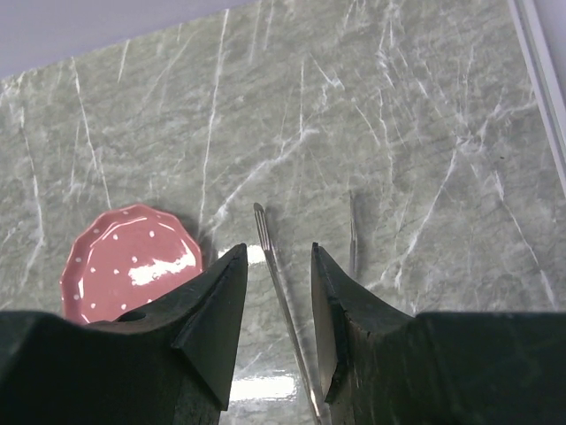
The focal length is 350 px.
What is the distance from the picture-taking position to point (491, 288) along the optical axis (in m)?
0.355

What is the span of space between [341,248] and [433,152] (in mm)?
147

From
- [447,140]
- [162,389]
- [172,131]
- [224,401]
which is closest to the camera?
[162,389]

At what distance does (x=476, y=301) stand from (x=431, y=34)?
0.997 feet

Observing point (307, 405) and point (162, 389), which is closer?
point (162, 389)

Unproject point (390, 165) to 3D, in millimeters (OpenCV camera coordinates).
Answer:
(113, -51, 392)

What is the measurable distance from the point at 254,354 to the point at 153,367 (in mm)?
365

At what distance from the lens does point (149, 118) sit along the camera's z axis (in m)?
0.463

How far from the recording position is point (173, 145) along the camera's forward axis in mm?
450

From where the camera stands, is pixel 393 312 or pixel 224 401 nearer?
pixel 393 312

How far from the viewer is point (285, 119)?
42.4cm

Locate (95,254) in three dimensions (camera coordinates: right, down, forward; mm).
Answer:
(-247, 56, 441)

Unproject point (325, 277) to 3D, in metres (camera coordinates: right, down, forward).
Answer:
(0.011, 0.020, 0.107)

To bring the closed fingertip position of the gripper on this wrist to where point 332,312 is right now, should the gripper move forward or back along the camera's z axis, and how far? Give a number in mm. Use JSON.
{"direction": "back", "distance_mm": 68}

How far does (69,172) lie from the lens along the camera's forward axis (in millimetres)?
477

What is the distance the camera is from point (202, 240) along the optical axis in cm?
42.4

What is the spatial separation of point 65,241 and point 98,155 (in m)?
0.123

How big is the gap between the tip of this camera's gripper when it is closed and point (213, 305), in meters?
0.059

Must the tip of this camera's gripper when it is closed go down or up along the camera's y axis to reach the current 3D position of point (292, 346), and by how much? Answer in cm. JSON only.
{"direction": "down", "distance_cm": 13.2}

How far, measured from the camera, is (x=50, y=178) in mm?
482

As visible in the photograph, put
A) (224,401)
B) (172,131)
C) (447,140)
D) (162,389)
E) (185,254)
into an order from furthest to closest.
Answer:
(172,131) → (185,254) → (447,140) → (224,401) → (162,389)

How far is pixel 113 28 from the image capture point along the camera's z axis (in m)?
0.473

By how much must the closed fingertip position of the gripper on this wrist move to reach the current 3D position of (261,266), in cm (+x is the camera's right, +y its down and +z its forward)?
(-2.8, 4.6, 25.6)

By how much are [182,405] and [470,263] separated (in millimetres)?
358

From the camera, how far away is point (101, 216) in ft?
1.411

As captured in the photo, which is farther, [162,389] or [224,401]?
[224,401]

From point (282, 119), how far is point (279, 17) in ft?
0.453
